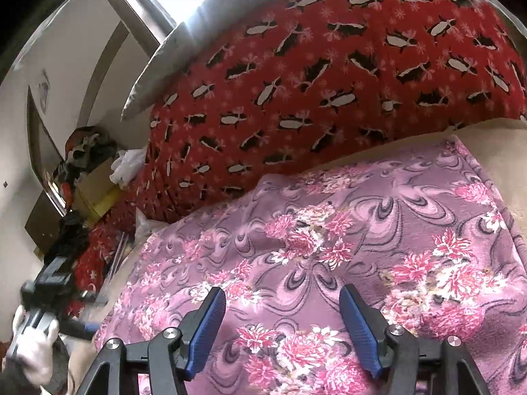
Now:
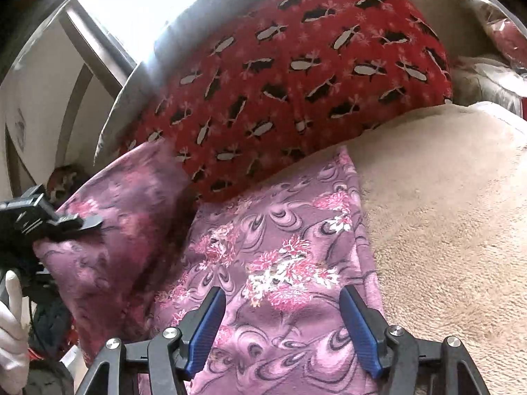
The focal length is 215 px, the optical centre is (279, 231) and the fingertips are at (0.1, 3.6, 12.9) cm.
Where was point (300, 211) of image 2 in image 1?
[443, 200]
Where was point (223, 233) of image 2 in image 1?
[318, 216]
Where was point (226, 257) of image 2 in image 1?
[328, 253]
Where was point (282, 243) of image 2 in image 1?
[433, 242]
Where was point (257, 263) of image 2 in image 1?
[402, 271]
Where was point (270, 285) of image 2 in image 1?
[430, 305]
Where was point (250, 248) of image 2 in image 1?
[382, 245]
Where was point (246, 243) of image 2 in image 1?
[372, 236]
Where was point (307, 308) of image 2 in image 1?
[481, 329]
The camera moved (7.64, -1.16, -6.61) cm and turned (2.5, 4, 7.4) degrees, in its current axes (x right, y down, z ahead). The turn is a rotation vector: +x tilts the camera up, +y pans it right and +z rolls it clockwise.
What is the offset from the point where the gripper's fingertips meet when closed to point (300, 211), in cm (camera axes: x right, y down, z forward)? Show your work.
Same point in image 1: (443, 200)
Lens distortion: too large to triangulate
Depth ≈ 18.2 cm
Right of the camera = (x − centre x) × depth / focal length = (300 − 279) × 18.2 / 215 = 1.8 cm
Down from the camera = (y − centre y) × depth / focal length = (211 − 231) × 18.2 / 215 = -1.7 cm
Offset = (right, down, depth) − fingertips = (1.8, -1.7, 18.2) − (0.1, 3.6, 12.9) = (1.7, -5.3, 5.3) cm
Between the fingers? no
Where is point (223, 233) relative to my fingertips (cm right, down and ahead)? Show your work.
Same point in image 1: (318, 216)
Lens distortion: small
With the camera's turn undone = (318, 216) rotated by (-2.5, -4, -7.4) degrees = (301, 222)
Parallax in x = 301 − 223 = 78 px
Pixels from centre = 301 − 279 = 22 px
Depth = (focal length × move right − pixels from centre × move ahead) / parallax = (215 × 7.64 − 22 × (-6.61)) / 78 = (1642.6 − (-145.42)) / 78 = 1788.02 / 78 = 22.9 cm
Right of the camera = (x − centre x) × depth / focal length = (223 − 279) × 22.9 / 215 = -6.0 cm
Down from the camera = (y − centre y) × depth / focal length = (233 − 231) × 22.9 / 215 = 0.2 cm
Offset = (right, down, depth) − fingertips = (-6.0, 0.2, 22.9) − (0.1, 3.6, 12.9) = (-6.1, -3.4, 10.0) cm
Between the fingers? no
